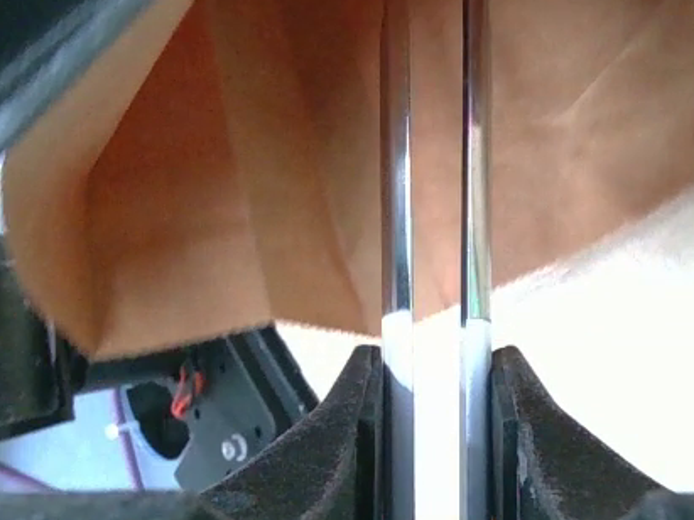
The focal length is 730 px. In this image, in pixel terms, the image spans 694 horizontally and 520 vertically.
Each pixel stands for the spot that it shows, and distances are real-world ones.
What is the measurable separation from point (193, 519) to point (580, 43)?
0.21m

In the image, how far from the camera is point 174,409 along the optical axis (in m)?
0.42

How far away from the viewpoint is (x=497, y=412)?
0.10 metres

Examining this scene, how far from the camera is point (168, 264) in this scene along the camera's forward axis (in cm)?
18.8

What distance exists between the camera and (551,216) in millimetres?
229

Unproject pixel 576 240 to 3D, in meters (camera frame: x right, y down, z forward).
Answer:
(0.074, -0.006, 0.226)

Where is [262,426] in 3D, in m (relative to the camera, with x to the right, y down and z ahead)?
(-0.040, 0.081, 0.362)

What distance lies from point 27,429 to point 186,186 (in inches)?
7.73

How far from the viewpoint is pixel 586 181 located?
0.22 m

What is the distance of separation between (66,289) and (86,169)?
2.8 centimetres

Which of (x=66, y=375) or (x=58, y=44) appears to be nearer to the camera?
(x=58, y=44)

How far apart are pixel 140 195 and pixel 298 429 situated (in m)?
0.11

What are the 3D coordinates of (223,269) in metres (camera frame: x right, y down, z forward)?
(-0.030, 0.002, 0.190)

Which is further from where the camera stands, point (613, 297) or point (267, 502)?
point (613, 297)

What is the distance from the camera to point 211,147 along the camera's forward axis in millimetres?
199

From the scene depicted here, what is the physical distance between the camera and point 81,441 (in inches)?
20.81

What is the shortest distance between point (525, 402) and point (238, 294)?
0.326 feet

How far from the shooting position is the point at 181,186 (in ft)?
0.64

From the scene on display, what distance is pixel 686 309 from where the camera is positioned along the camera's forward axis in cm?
20.2

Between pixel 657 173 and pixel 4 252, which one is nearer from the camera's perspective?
pixel 657 173

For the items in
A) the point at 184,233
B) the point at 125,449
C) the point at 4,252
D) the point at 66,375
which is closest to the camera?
the point at 184,233

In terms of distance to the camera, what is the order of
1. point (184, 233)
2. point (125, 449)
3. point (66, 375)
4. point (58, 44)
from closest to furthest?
point (58, 44) < point (184, 233) < point (66, 375) < point (125, 449)

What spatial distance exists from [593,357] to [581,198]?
51 millimetres
